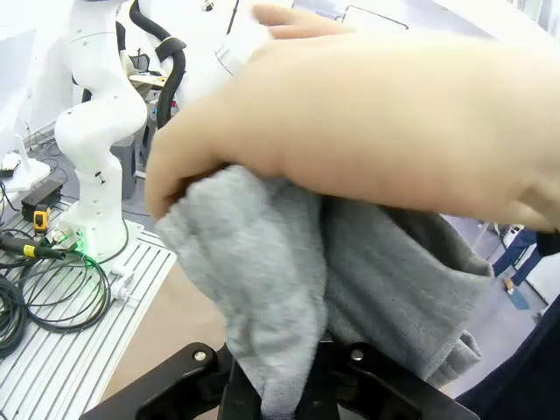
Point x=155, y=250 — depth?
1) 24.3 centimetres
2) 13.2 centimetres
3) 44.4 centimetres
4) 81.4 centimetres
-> 4) 81.4 centimetres
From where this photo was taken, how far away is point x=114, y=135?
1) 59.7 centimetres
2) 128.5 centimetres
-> 1) 59.7 centimetres
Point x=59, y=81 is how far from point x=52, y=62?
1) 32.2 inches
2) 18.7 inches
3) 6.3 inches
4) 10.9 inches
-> 4) 10.9 inches
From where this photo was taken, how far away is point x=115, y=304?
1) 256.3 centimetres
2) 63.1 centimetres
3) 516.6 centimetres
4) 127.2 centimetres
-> 2) 63.1 centimetres
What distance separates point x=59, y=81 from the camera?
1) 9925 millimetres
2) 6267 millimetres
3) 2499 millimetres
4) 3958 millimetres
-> 3) 2499 millimetres
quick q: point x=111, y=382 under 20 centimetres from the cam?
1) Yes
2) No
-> 2) No
